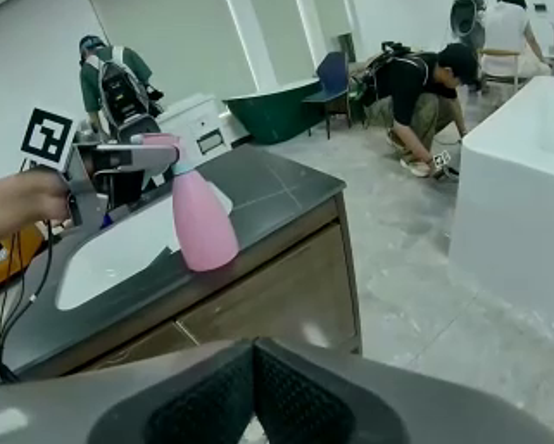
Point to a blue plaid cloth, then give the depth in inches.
Not in the image
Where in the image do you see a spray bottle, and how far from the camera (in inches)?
column 204, row 222, 15.4 inches
